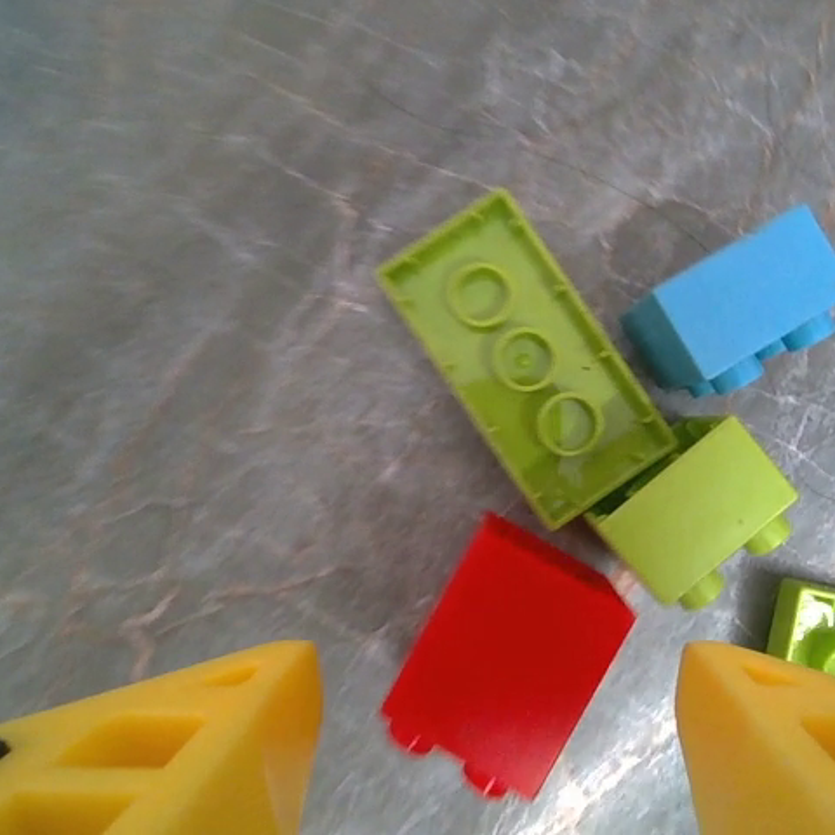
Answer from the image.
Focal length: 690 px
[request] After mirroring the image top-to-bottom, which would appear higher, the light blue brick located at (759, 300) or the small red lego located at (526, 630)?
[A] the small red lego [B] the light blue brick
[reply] [A] the small red lego
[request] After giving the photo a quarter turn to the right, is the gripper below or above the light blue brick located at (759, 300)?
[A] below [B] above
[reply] [B] above
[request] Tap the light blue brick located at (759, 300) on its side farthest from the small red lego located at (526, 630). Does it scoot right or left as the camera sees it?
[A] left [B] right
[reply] [A] left
